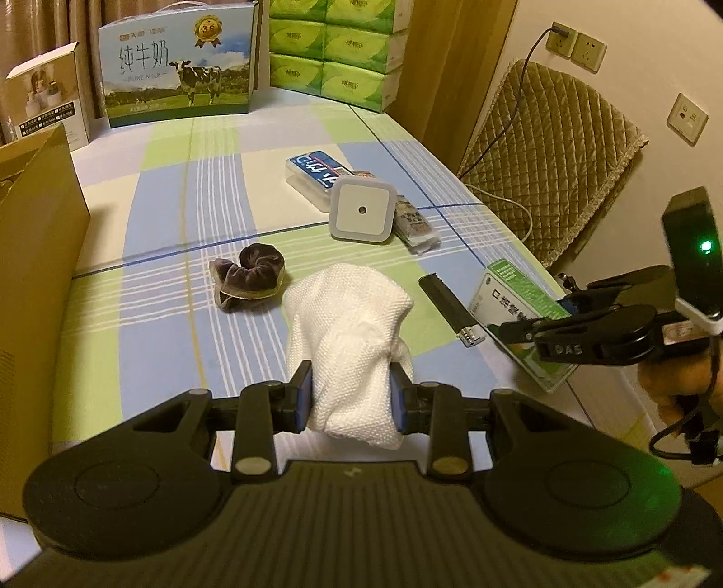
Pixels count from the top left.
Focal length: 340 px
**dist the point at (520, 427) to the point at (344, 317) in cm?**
9.4 cm

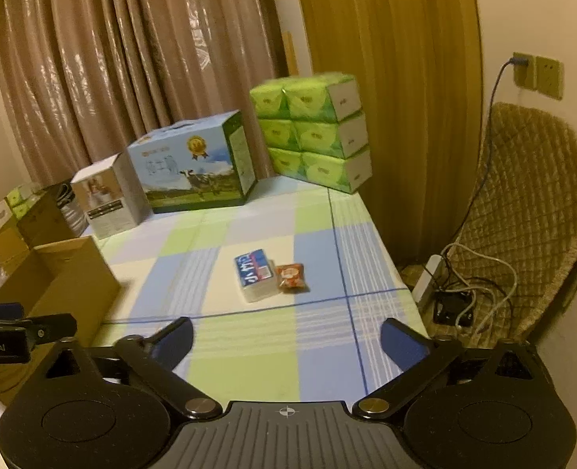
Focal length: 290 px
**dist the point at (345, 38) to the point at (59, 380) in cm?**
77.3 cm

